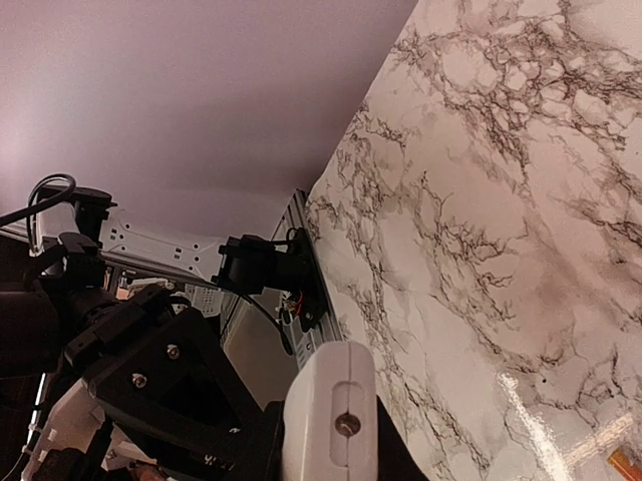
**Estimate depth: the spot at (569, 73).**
21.5 centimetres

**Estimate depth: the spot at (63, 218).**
35.0 centimetres

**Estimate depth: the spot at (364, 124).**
52.9 centimetres

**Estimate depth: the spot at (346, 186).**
53.6 centimetres

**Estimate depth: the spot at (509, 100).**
27.6 centimetres

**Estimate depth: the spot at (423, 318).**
32.1 centimetres

